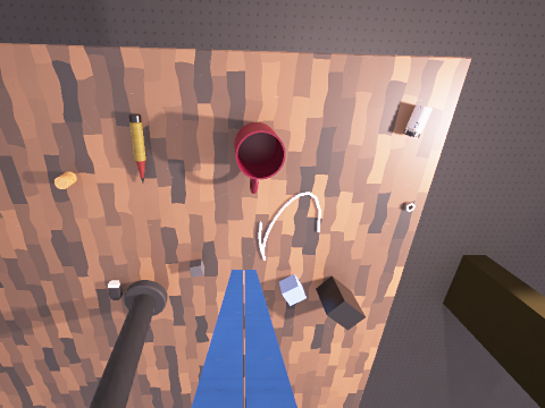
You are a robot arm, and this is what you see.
Estimate the true distance between the battery at (417, 121) and the cube at (196, 268).
1) 48.0 centimeters
2) 16.8 centimeters
3) 28.4 centimeters
1)
Compute the norm of the vector from the marker at (137, 143) to the cylinder at (65, 180).
1) 14.0 centimeters
2) 24.0 centimeters
3) 41.1 centimeters
1)
Along the viewing direction, how far away is the cube at (196, 268)?
1) 14.1 centimeters
2) 55.6 centimeters
3) 28.0 centimeters
4) 110.3 centimeters
2)
between the block at (340, 303) and the mug at (259, 153) which is further from camera
1) the block
2) the mug
1)
Check the photo: how much farther is the point at (436, 202) than the marker at (137, 143)?
1) 252.8 centimeters
2) 495.8 centimeters
3) 128.9 centimeters
3)
which one closer to camera, the battery at (417, 121) or the point at (298, 37)?
1) the battery at (417, 121)
2) the point at (298, 37)
1)
what's the real distance the block at (340, 303) to the point at (493, 51)
1) 391.8 centimeters
2) 94.4 centimeters
3) 243.8 centimeters
4) 151.7 centimeters
4)
Is the point at (493, 51) more remote from the camera than the cylinder at (65, 180)?
1) Yes
2) No
1)
